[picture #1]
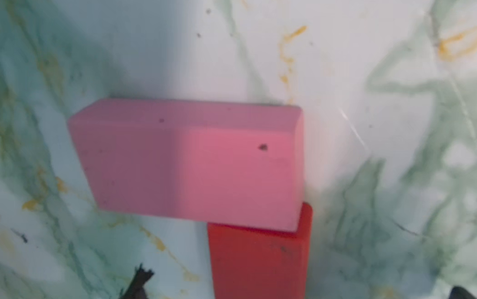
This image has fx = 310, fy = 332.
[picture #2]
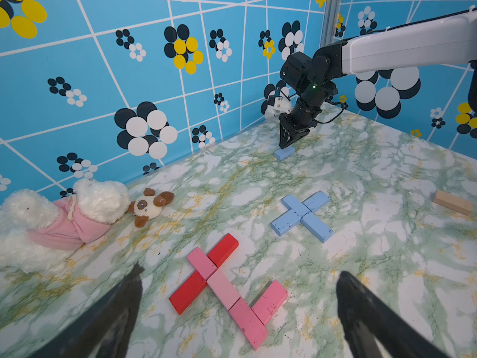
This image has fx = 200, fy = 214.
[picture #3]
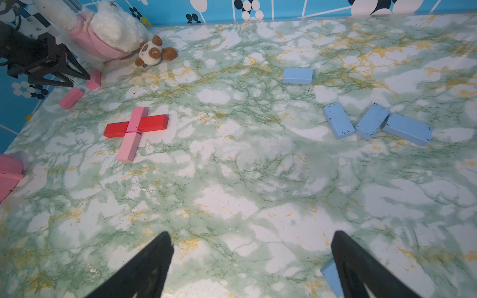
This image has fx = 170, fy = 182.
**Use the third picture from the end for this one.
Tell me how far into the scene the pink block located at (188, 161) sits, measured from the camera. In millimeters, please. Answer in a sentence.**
The pink block located at (188, 161) lies at roughly 82 mm from the camera.

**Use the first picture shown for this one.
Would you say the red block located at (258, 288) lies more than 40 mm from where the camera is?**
Yes.

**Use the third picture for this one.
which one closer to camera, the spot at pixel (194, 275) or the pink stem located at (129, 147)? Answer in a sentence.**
In the depth comparison of the spot at pixel (194, 275) and the pink stem located at (129, 147), the closer one is the spot at pixel (194, 275).

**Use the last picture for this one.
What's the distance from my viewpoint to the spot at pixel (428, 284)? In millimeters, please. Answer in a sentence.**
The spot at pixel (428, 284) is at a depth of 206 mm.

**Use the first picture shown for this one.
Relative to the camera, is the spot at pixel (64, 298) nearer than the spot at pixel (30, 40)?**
No.

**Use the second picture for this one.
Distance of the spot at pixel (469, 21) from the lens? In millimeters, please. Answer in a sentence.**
Seen from the camera, the spot at pixel (469, 21) lies at a depth of 243 mm.

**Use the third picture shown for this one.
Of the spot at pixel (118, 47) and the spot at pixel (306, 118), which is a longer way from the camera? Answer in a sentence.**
Of the pair the spot at pixel (118, 47) and the spot at pixel (306, 118), the one farther out is the spot at pixel (118, 47).

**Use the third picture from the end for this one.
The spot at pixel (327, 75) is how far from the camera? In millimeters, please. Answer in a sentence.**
The spot at pixel (327, 75) sits 74 mm from the camera.

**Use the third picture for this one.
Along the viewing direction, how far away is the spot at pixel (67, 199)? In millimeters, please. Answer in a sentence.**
The estimated depth of the spot at pixel (67, 199) from the camera is 339 mm.

